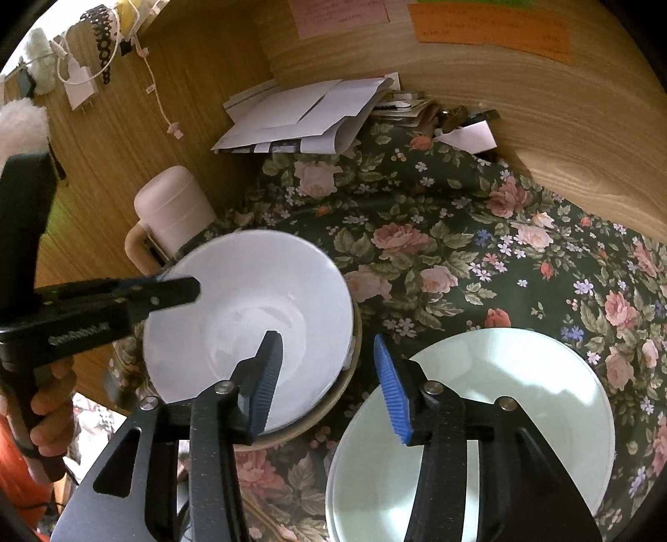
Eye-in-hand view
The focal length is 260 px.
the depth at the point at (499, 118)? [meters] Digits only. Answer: 0.231
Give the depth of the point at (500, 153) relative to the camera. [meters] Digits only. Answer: 0.265
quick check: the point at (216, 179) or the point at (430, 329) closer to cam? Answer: point at (430, 329)
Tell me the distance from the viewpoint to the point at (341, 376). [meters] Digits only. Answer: 0.139
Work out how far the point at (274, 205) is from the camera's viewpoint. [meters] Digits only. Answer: 0.345
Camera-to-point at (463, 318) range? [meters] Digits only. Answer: 0.189
